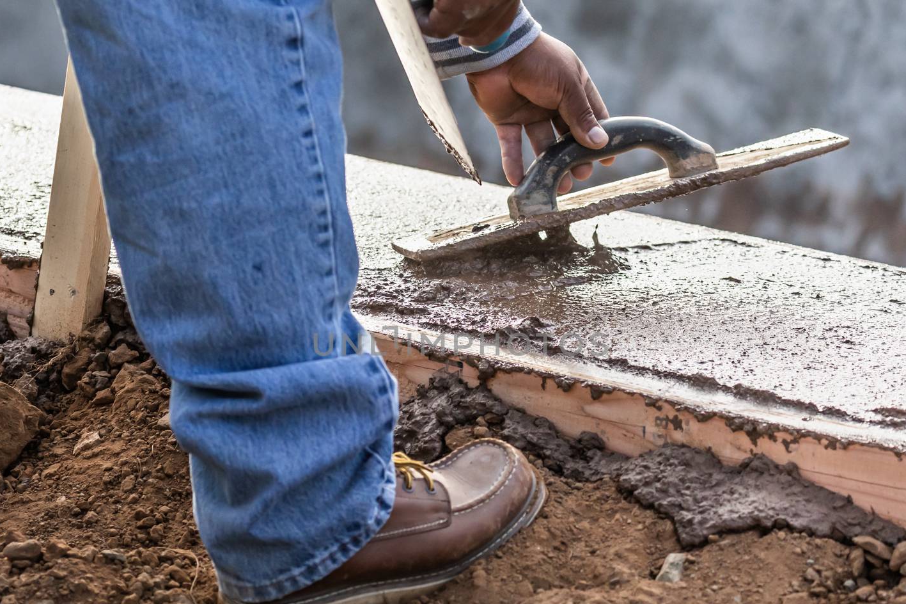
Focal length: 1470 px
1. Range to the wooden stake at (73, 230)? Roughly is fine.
about 1.44 m
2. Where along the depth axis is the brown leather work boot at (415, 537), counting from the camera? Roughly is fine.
about 1.11 m
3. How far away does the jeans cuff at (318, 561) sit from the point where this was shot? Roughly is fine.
about 1.06 m
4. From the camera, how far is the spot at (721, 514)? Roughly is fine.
about 1.19 m
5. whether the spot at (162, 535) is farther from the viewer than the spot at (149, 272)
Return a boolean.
true
